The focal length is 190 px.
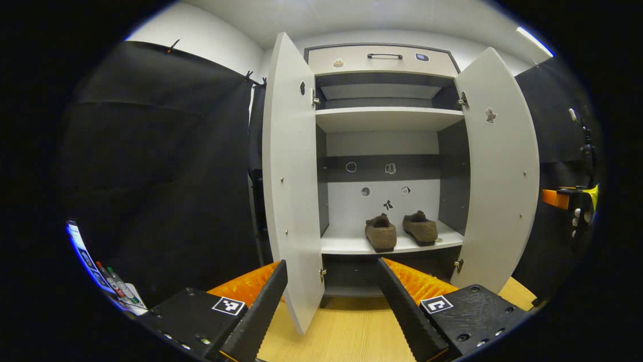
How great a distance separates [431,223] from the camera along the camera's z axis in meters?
0.404

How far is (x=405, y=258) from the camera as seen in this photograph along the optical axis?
25.89 inches

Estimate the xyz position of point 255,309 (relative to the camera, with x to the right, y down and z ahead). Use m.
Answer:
(-0.037, 0.077, 0.069)

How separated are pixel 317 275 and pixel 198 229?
1.981 ft

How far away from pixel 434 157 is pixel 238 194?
3.210 ft

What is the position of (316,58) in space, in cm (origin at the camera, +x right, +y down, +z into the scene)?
(-2.7, -42.7, 43.8)

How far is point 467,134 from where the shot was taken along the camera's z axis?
1.236 ft

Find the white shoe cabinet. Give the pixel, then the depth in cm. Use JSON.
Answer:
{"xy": [388, 119], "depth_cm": 49.7}

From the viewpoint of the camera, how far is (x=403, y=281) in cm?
10.2

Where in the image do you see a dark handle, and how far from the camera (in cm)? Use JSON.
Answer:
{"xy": [400, 57], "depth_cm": 38.1}

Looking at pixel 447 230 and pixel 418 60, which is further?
pixel 447 230

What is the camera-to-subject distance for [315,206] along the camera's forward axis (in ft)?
1.475

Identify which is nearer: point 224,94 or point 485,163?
point 485,163

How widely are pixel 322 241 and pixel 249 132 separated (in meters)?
0.831

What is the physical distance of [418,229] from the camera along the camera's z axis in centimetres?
43.0

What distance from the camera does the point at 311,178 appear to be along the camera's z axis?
1.391 ft

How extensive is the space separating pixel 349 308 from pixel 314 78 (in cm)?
87.5

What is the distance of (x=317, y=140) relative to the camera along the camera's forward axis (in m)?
0.549

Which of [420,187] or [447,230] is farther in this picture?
[420,187]
